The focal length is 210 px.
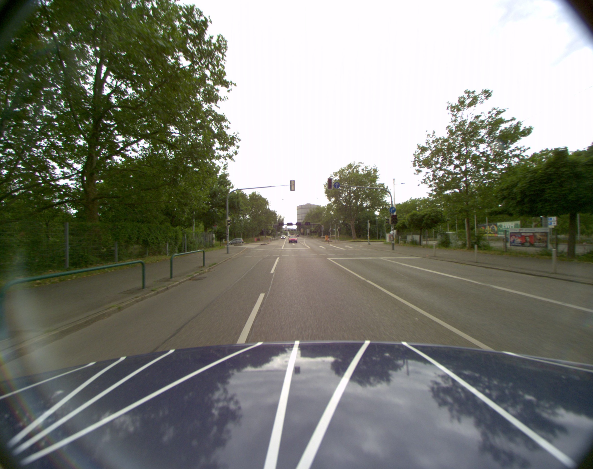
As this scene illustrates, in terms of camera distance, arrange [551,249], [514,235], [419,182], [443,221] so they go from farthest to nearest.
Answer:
[443,221], [419,182], [514,235], [551,249]

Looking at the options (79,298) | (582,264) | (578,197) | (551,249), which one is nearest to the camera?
(79,298)

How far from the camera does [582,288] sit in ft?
20.8

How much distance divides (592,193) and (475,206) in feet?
18.5

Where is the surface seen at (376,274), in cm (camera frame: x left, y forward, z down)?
(-340, 898, 161)

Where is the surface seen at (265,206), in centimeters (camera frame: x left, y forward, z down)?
(1084, 7006, -1027)

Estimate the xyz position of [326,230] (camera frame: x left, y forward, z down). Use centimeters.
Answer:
(-1007, 7279, -213)

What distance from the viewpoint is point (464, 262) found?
11852mm

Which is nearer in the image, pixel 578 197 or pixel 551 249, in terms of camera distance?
pixel 578 197

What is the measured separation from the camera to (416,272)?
30.5ft

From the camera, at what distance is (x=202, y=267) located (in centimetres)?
1116

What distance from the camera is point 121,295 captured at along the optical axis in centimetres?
599

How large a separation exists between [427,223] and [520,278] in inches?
497

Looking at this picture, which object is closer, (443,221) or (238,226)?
(443,221)

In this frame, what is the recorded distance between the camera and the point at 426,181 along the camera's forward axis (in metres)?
19.0

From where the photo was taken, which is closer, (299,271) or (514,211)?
(299,271)

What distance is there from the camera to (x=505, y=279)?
7.99 meters

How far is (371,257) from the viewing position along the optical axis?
15.6m

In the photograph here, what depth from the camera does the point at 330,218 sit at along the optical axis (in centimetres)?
6845

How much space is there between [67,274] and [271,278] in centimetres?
839

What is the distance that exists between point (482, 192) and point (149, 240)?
2259 cm

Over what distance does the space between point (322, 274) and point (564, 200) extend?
11058 mm

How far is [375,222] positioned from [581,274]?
54.8 metres
